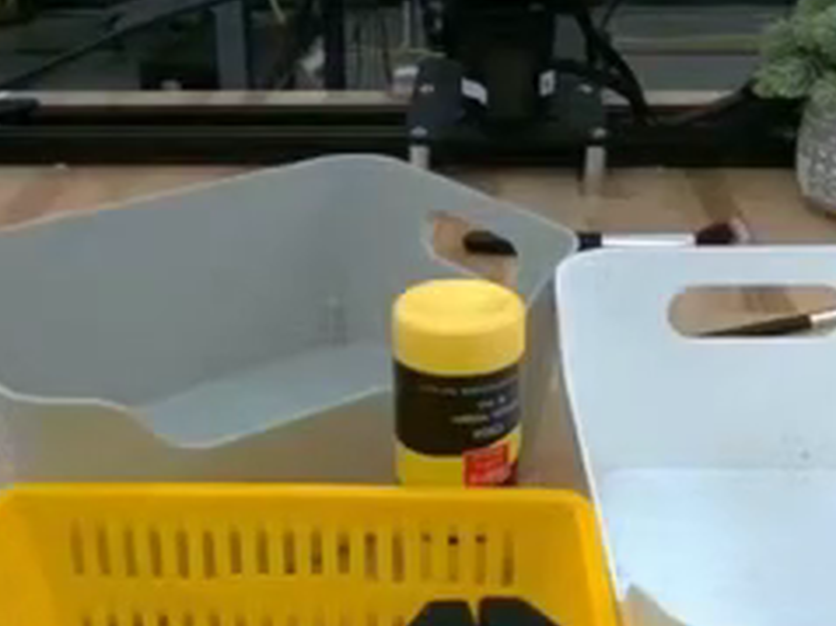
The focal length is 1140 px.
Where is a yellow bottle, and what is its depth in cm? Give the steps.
Location: (459, 319)
Opposite edges: (459, 281), (459, 484)
Size in the image = 484 - 281 = 203 px
Physical size ≈ 5.2 cm
Depth = focal length × physical size / size in the image = 1140 × 5.2 / 203 = 29.2 cm
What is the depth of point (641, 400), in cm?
38.4
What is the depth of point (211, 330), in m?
0.45
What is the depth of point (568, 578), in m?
0.27
